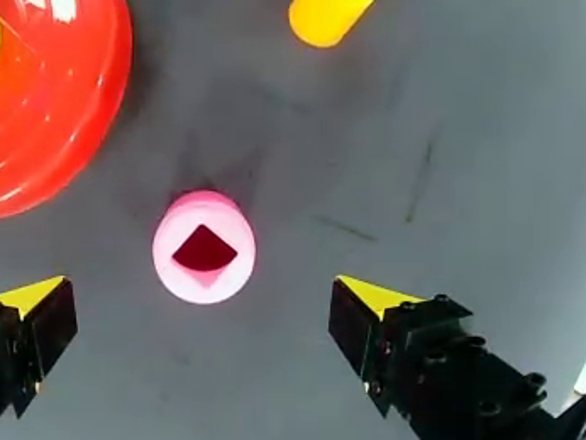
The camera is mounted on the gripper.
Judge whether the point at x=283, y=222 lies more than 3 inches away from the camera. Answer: Yes
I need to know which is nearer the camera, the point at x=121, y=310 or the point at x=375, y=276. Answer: I'd say the point at x=121, y=310.
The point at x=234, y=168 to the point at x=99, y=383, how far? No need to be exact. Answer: roughly 5 inches
